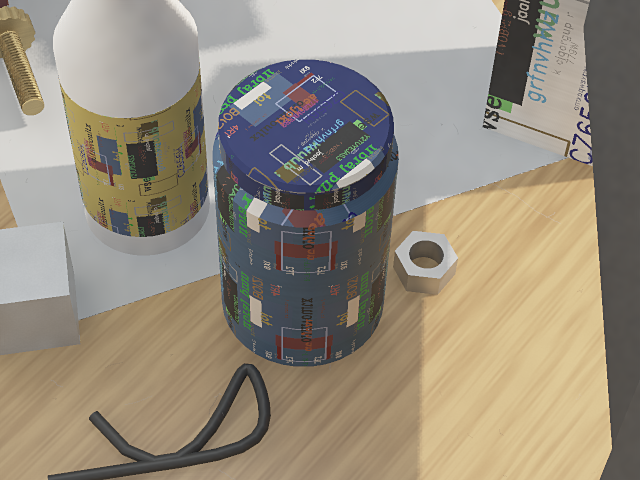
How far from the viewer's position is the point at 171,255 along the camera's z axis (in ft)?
2.164

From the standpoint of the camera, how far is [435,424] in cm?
60.9

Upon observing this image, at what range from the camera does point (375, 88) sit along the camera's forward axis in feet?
1.806

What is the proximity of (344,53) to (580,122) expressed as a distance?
0.449 feet

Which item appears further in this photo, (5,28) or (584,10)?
(5,28)

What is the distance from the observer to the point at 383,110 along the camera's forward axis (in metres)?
0.544

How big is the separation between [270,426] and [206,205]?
119mm

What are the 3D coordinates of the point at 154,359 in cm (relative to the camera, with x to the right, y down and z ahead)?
(-7.5, 5.4, 62.6)

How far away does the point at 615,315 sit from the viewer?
508 millimetres

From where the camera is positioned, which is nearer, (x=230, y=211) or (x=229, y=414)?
(x=230, y=211)

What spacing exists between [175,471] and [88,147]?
5.71 inches

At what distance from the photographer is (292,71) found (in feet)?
1.821

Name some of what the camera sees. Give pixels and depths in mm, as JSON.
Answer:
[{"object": "bolt", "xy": [17, 59], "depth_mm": 705}, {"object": "jar", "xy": [304, 210], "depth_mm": 533}]

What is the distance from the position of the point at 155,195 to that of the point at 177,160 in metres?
0.022

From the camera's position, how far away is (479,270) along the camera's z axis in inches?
25.93

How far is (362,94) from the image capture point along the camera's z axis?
54.8 cm

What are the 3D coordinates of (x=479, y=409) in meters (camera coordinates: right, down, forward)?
(0.071, 0.075, 0.614)

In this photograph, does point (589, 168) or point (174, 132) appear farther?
point (589, 168)
